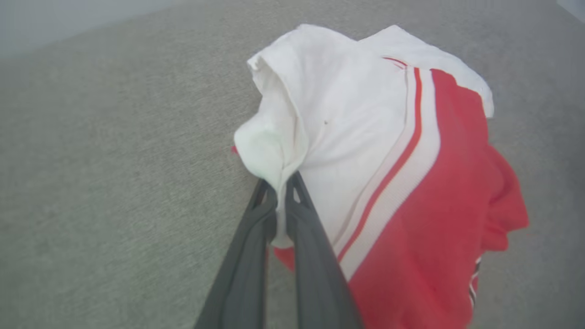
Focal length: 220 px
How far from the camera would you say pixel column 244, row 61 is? 0.220 m
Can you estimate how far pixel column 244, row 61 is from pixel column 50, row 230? 0.204 m
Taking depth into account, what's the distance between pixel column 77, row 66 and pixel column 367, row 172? 0.292 m
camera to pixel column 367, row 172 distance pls 0.147 m
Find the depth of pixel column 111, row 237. 0.148 m
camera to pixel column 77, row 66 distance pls 0.215 m
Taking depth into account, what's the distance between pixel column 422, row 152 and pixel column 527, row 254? 0.136 m
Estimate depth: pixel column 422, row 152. 0.154 m
